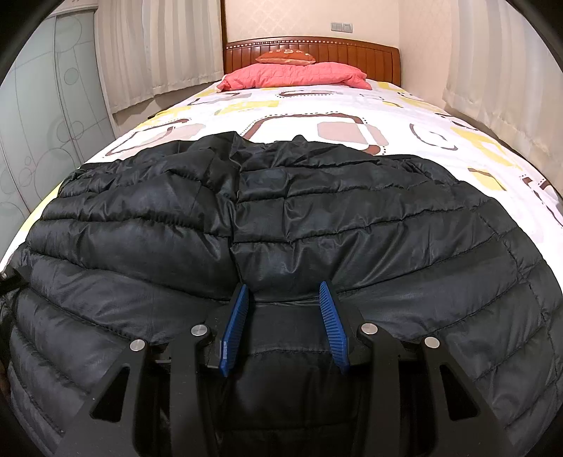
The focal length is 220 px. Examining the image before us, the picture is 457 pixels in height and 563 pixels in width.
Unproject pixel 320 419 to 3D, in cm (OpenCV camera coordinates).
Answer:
(1.4, 7.5, 6.4)

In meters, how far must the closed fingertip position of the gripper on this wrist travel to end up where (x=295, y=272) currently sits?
0.022

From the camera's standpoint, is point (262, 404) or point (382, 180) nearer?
point (262, 404)

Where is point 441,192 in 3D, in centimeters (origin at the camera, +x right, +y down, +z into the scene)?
(12.9, -3.6, 14.1)

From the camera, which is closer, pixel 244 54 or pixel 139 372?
pixel 139 372

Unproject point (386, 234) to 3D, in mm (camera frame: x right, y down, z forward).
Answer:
(61, -1, 120)

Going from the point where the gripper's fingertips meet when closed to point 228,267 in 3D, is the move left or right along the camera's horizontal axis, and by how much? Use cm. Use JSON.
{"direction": "left", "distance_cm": 3.2}

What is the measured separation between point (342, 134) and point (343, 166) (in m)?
0.234

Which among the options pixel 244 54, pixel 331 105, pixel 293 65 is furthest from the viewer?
pixel 244 54

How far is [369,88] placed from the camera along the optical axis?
907 mm

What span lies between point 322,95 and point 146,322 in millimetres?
821

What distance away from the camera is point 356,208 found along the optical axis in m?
0.129

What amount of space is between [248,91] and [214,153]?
3.387 feet

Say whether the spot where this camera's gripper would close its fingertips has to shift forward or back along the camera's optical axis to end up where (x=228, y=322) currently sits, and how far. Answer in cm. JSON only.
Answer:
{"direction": "back", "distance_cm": 5.1}

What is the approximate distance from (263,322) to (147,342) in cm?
6.2

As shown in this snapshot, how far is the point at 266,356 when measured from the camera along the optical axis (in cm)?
8.9

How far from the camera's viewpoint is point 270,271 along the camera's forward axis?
0.381 ft

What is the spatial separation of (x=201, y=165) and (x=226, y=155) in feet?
0.109

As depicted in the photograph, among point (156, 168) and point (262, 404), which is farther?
point (156, 168)

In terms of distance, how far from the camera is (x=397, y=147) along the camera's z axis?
0.309 m

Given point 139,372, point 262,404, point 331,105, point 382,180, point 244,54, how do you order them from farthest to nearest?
point 244,54 > point 331,105 > point 382,180 > point 262,404 > point 139,372

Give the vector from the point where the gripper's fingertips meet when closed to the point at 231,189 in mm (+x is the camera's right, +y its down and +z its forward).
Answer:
(-36, -67, 5)

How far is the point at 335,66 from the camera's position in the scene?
917 mm

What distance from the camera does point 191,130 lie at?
421mm

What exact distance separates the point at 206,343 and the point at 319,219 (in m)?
0.090

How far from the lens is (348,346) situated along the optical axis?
0.065m

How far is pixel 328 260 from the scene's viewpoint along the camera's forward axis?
117mm
